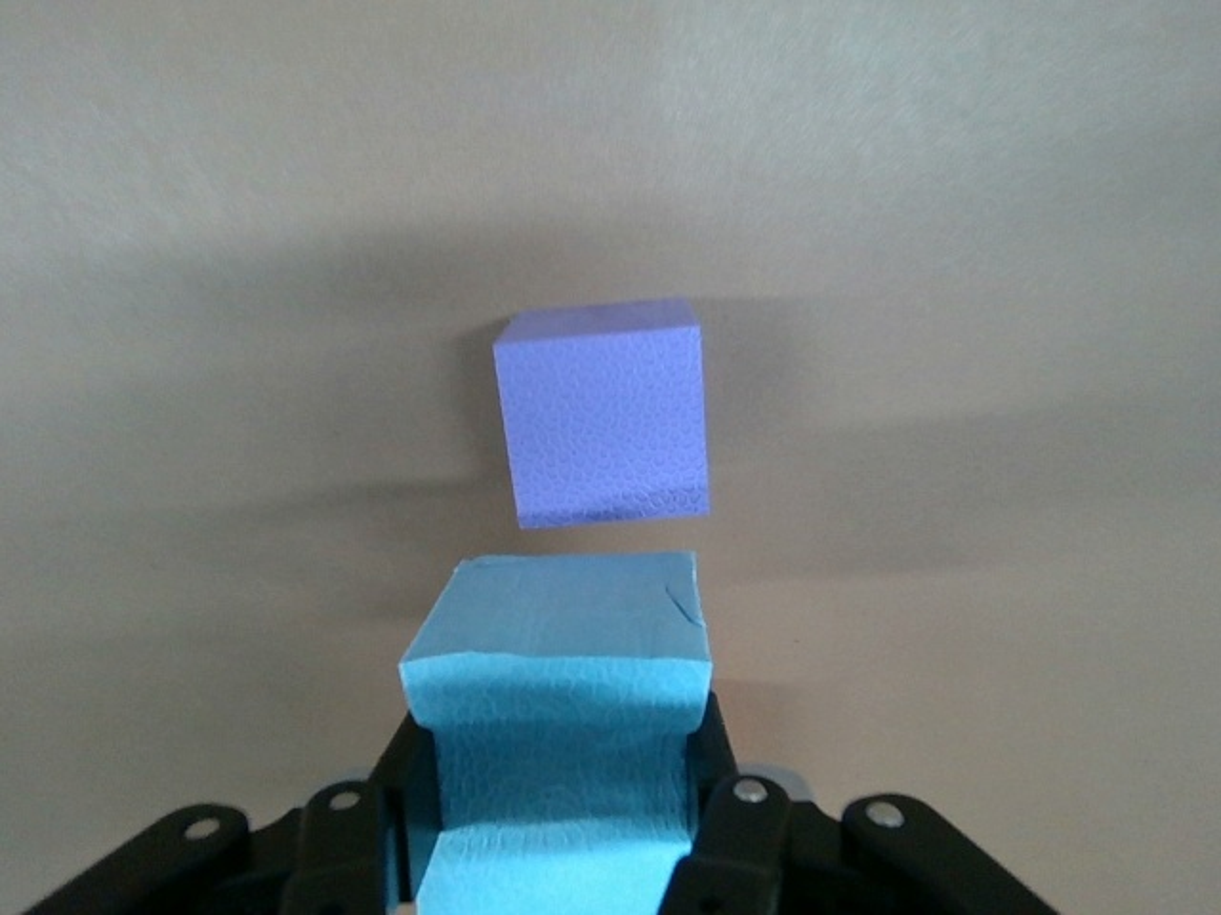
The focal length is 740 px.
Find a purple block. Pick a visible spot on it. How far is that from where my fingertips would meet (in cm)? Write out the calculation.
Where the fingertips would meet: at (566, 729), depth: about 16.4 cm
Purple block: at (601, 418), depth: about 21.9 cm
Forward = object depth - fingertip depth = 21.9 - 16.4 = 5.5 cm
Right of the fingertips: about 0.7 cm
Down from the fingertips: about -7.2 cm
Distance = sqrt(forward^2 + right^2 + down^2) = sqrt(5.5^2 + 0.7^2 + (-7.2)^2) = 9.1 cm
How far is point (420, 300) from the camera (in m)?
0.265
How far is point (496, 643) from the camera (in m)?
0.141
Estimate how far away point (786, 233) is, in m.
0.256
